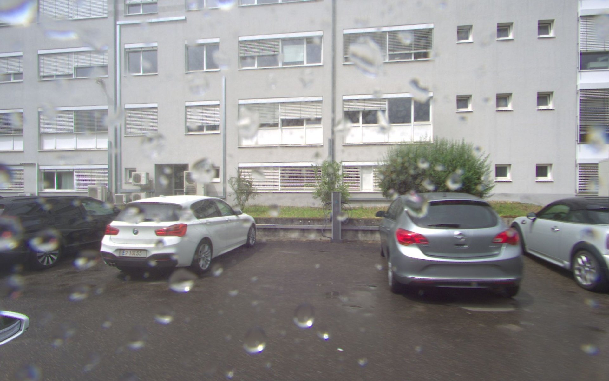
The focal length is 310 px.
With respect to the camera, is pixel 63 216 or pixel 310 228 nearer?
pixel 63 216

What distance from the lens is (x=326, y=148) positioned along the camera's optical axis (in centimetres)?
1517

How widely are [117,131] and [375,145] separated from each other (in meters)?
13.6

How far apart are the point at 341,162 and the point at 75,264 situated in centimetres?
1118

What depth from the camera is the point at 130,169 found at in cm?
1687

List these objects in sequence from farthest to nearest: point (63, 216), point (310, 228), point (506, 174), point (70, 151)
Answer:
point (70, 151)
point (506, 174)
point (310, 228)
point (63, 216)

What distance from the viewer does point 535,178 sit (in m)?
13.9

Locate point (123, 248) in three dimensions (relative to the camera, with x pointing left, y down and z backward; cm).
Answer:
(310, 85, -531)

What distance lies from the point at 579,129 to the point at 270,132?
13875 millimetres

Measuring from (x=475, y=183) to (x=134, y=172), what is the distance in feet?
51.0

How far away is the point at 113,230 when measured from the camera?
548 cm

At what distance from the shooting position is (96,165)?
55.7ft

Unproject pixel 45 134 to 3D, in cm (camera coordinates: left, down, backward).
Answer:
(1460, -333, -1755)

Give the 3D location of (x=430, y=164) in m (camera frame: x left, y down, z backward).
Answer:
(-4.02, -0.97, -9.98)

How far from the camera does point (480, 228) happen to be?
13.5 ft

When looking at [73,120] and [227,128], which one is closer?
[227,128]

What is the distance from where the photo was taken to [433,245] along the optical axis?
4199 millimetres

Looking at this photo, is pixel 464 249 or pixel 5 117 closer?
pixel 464 249

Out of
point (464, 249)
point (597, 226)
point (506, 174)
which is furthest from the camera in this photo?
point (506, 174)

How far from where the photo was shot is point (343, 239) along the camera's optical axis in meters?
9.51

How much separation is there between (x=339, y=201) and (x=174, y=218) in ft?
16.4

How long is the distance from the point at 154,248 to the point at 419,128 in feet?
42.6

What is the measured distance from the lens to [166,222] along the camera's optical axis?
5.37 m
